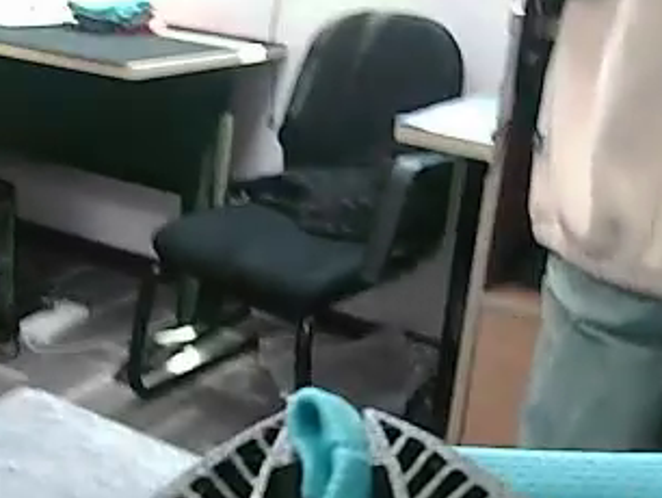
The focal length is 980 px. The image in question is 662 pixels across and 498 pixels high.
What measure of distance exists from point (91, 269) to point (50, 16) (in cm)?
63.7

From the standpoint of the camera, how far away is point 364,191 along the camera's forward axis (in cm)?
191.3

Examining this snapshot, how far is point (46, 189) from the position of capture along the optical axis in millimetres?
2443

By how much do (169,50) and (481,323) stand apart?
40.48 inches

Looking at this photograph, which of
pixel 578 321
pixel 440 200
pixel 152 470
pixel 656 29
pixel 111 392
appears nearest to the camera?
pixel 152 470

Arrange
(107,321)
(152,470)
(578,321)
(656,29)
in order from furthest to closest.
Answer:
(107,321), (578,321), (656,29), (152,470)

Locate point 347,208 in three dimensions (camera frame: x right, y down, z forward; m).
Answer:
(0.031, -0.076, 1.873)

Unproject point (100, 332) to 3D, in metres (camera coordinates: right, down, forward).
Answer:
(-0.517, 0.188, 2.260)

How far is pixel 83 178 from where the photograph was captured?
2402mm

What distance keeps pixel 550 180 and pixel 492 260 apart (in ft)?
1.12

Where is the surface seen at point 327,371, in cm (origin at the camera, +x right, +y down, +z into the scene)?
(-0.7, 26.1, 210.8)

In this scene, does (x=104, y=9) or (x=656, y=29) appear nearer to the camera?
(x=656, y=29)

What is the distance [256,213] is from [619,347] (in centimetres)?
106.2

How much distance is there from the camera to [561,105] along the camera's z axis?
0.99 m

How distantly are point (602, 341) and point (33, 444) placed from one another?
1.923 feet

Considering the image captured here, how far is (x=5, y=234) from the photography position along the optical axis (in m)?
2.09

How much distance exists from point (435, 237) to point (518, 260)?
45.9cm

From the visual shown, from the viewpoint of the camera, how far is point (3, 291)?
2115 mm

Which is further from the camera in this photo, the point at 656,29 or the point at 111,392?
the point at 111,392

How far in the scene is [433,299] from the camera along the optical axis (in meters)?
2.15

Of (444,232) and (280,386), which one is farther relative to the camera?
(280,386)

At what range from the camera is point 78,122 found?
2236 millimetres

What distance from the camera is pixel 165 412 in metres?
1.95
